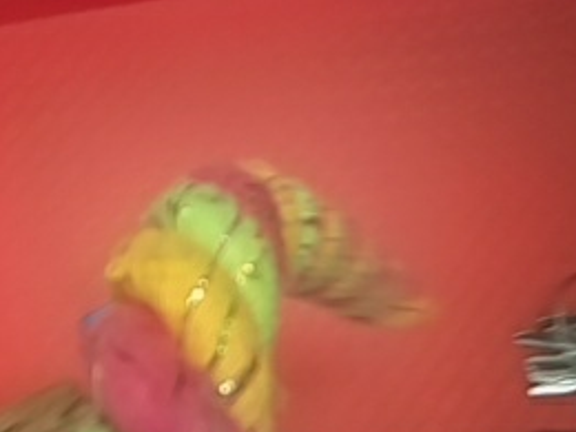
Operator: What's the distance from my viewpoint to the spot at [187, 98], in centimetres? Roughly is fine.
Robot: 33 cm.
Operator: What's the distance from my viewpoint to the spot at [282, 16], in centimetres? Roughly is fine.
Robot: 34 cm.
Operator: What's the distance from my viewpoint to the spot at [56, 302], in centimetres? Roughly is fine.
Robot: 31 cm.
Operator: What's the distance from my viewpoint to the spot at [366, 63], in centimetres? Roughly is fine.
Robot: 34 cm.
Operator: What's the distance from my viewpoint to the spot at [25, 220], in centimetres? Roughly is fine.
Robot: 31 cm.
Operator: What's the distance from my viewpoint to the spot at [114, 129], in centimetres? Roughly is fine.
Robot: 32 cm.
